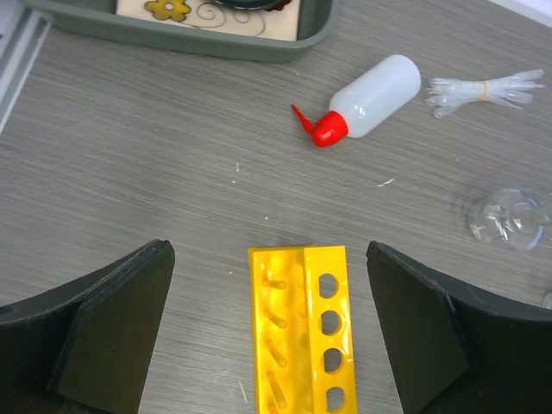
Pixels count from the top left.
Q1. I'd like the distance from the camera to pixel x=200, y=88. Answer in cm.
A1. 39.4

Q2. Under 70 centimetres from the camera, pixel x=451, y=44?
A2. yep

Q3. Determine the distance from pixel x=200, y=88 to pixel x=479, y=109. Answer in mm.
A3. 381

